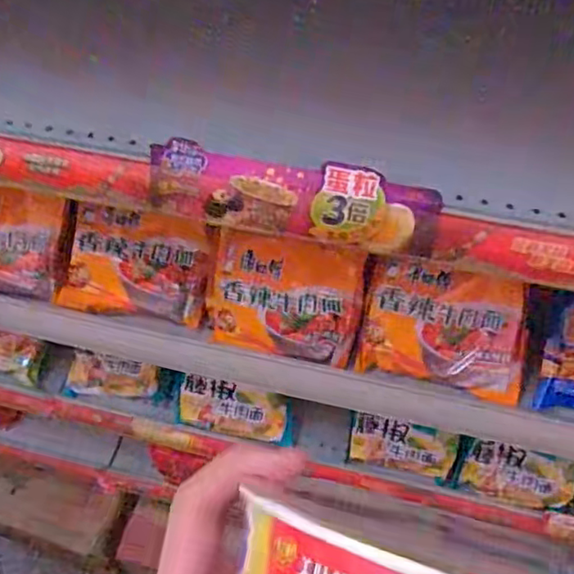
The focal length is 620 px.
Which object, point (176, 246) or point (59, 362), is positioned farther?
point (59, 362)

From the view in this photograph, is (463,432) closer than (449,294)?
No

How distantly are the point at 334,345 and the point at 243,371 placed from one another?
0.766 feet

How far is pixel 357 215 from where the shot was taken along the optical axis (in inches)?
16.33

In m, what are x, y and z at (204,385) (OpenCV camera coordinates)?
(-0.109, 0.129, 0.820)

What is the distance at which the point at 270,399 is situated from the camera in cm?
79.9

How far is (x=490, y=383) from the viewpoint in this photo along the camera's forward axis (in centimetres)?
58.8

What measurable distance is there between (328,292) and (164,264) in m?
0.171

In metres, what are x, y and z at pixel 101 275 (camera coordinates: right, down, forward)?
(-0.188, -0.012, 0.637)

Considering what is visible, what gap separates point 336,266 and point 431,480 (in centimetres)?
35.8

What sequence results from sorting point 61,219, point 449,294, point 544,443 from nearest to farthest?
point 449,294, point 61,219, point 544,443

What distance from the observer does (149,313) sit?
2.098 feet

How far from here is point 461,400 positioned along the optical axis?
74.9 centimetres

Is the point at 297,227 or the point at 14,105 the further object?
the point at 14,105

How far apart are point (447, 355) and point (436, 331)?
0.026 meters

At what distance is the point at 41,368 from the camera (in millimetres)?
858

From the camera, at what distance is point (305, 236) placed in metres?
0.433

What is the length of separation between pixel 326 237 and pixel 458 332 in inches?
8.55

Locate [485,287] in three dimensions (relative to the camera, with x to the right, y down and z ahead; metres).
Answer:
(0.182, 0.000, 0.571)

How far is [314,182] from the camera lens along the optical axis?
16.48 inches

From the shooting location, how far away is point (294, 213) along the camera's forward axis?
42.7 cm

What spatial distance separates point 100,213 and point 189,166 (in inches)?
8.95

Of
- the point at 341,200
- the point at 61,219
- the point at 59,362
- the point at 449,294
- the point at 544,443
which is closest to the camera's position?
the point at 341,200
